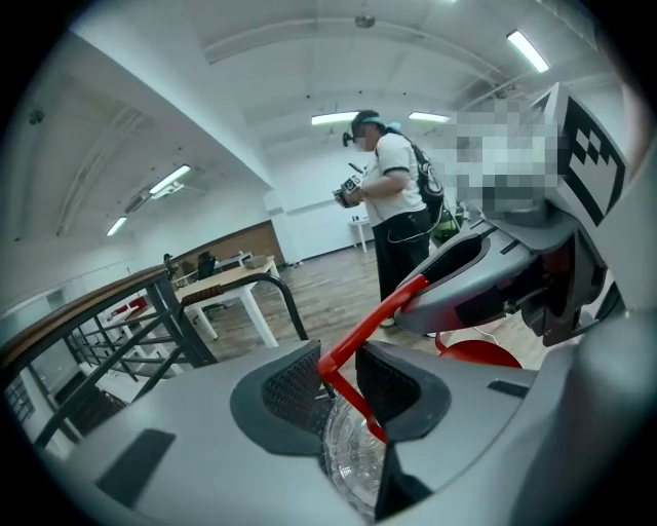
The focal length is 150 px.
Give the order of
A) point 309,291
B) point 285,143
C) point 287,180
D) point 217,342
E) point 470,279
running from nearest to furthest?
point 470,279, point 217,342, point 309,291, point 285,143, point 287,180

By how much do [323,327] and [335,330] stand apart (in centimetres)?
13.5

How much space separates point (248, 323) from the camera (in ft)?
5.97

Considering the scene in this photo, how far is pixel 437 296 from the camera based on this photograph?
8.7 cm

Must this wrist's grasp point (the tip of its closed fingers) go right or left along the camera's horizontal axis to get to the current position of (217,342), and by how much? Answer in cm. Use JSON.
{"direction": "left", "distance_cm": 142.3}

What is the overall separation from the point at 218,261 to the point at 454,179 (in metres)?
7.55

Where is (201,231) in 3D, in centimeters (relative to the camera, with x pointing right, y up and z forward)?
(-378.4, 91.5, 365.0)

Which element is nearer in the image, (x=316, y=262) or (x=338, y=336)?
(x=338, y=336)

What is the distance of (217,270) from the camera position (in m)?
3.82

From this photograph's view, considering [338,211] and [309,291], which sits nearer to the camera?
[309,291]

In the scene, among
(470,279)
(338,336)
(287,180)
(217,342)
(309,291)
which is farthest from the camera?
(287,180)

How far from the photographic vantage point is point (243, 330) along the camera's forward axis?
167.3cm

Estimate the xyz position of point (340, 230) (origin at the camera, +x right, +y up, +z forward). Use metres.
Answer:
(0.187, 0.909, 4.244)

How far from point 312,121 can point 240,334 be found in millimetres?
3512

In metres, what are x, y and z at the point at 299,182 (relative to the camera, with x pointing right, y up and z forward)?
(-0.887, 2.101, 3.717)

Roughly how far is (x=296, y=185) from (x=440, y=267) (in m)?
4.27

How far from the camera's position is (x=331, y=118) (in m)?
2.21

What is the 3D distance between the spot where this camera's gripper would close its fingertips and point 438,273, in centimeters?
9.8

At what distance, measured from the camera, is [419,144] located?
3.59 m

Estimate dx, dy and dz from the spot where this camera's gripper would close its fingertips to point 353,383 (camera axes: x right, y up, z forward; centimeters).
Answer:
(11.3, -67.5, 69.3)

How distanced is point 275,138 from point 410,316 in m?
4.42

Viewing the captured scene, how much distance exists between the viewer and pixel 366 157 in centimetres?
370.9

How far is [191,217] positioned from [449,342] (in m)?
5.85

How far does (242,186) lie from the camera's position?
3.56 metres

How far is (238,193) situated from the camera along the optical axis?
141.80 inches

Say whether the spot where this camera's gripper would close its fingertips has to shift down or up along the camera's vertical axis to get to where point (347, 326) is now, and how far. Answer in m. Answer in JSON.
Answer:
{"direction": "down", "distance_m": 0.517}

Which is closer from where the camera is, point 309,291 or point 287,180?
point 309,291
